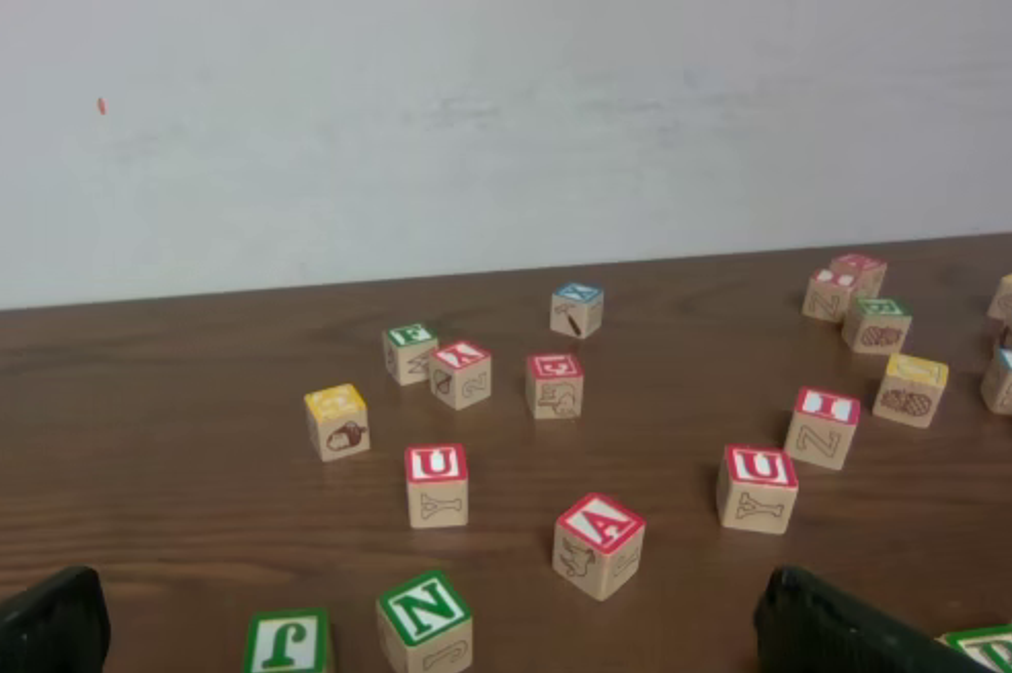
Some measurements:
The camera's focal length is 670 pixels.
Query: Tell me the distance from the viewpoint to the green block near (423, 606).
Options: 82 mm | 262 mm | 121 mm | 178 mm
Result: 262 mm
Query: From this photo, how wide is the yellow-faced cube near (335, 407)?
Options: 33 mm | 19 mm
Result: 33 mm
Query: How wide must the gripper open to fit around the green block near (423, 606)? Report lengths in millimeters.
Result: 28 mm
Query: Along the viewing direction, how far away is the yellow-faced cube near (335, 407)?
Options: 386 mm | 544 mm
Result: 386 mm
